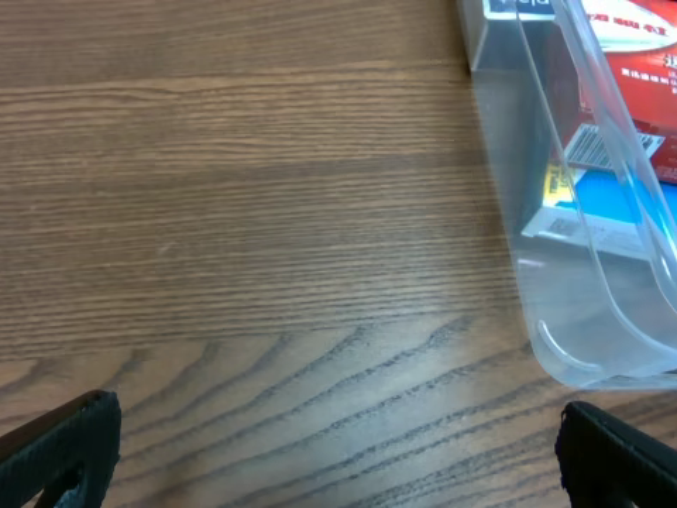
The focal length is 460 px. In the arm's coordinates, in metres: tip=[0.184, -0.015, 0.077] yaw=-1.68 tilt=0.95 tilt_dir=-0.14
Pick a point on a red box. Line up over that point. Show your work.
Red box: pixel (672, 47)
Where the gripper would land: (325, 454)
Gap right in the picture ≈ 0.139 m
Gap up in the picture ≈ 0.151 m
Picture right, in the arm's axes = (cos(yaw), sin(yaw)) = (cos(-1.68), sin(-1.68)) = (-0.109, -0.994)
Picture up, in the arm's axes = (-sin(yaw), cos(yaw)) = (0.994, -0.109)
Move = gap right × picture right + gap up × picture up = 0.139 × (-0.109, -0.994) + 0.151 × (0.994, -0.109) = (0.135, -0.155) m
Goal = tip + move = (0.184, -0.015) + (0.135, -0.155) = (0.319, -0.170) m
Distance to move = √(0.135² + (-0.155)²) = 0.206 m
Lined up before the move (within 0.02 m)? 0.206 ≥ 0.02, so no
